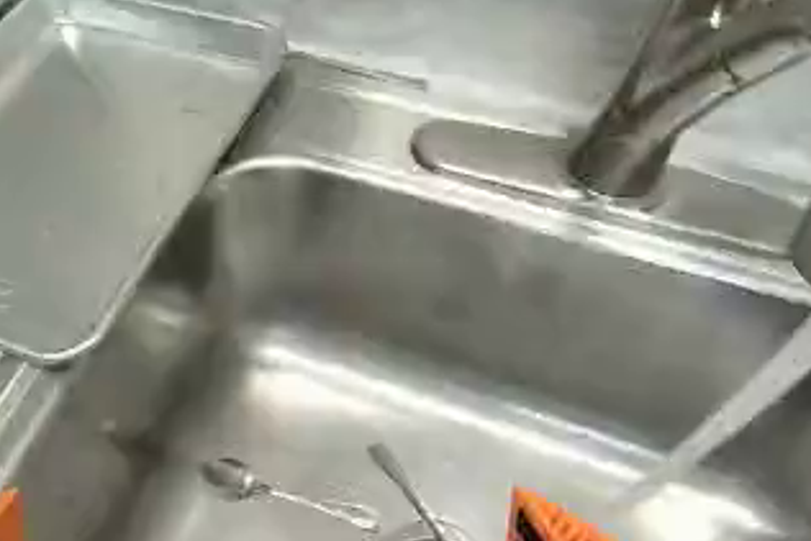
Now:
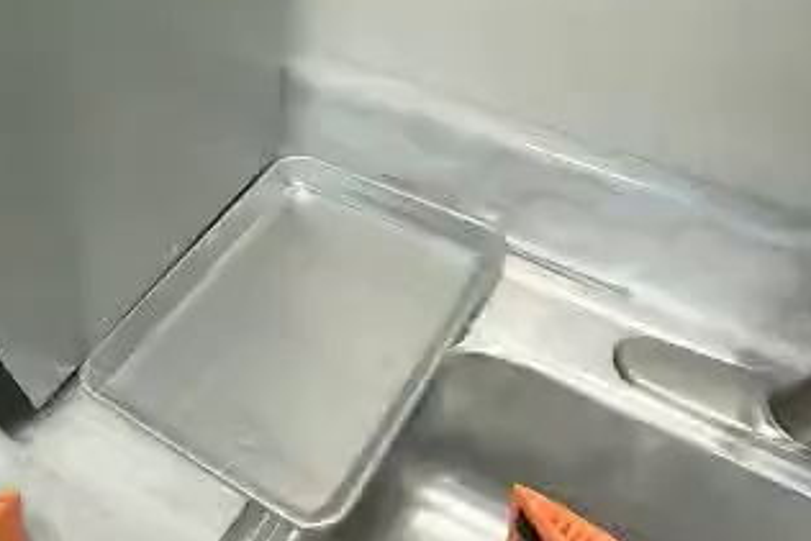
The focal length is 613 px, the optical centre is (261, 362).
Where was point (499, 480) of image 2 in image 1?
[340, 328]
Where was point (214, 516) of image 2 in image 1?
out of view
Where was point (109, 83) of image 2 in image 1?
out of view
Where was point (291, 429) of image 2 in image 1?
[51, 270]
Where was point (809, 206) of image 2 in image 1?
out of view
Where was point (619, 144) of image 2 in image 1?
out of view
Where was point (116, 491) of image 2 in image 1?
out of view
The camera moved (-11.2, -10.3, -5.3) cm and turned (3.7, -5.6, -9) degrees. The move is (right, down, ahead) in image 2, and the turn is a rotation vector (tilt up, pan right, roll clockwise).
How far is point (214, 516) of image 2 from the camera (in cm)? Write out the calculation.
Match in image 1: out of view, so can't triangulate
Depth ≈ 43.9 cm
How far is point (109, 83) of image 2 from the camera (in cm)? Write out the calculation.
Match in image 1: out of view, so can't triangulate
Depth ≈ 37.1 cm
